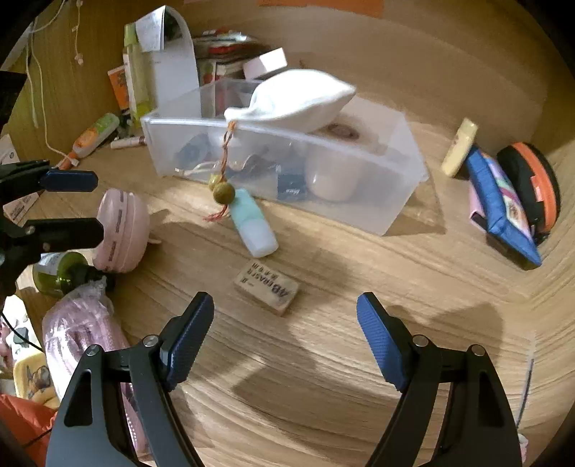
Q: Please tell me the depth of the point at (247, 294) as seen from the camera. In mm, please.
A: ~145 millimeters
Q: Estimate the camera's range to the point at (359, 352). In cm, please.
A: ~12.3 centimeters
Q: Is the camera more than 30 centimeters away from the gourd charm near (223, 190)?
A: no
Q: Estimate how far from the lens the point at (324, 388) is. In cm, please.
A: ~10.9 centimeters
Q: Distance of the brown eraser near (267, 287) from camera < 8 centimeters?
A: no
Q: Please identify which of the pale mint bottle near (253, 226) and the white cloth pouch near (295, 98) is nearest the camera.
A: the white cloth pouch
